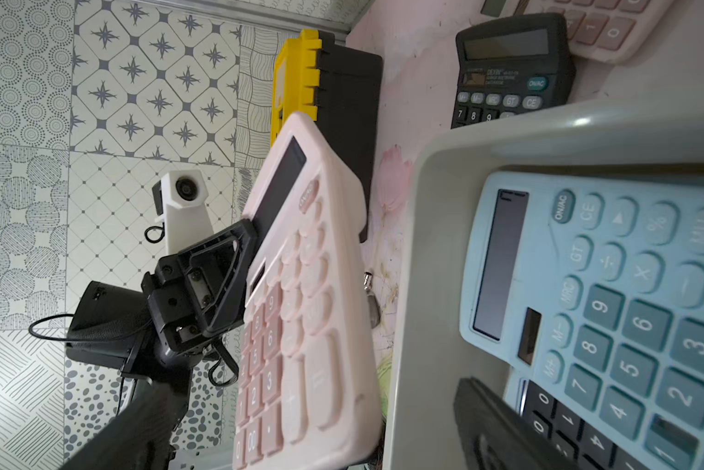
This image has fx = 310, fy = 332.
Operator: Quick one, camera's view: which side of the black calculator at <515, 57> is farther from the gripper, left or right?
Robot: Right
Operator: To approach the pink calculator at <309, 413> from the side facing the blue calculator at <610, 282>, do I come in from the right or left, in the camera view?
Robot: Right
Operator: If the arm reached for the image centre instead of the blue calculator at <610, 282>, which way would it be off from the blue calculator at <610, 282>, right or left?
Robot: Left
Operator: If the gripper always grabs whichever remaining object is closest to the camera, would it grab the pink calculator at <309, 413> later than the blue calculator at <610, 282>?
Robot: No
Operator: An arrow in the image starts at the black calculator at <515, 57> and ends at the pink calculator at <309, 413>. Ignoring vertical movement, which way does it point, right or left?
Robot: Left
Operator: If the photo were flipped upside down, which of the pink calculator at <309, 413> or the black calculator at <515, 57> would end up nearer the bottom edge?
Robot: The black calculator
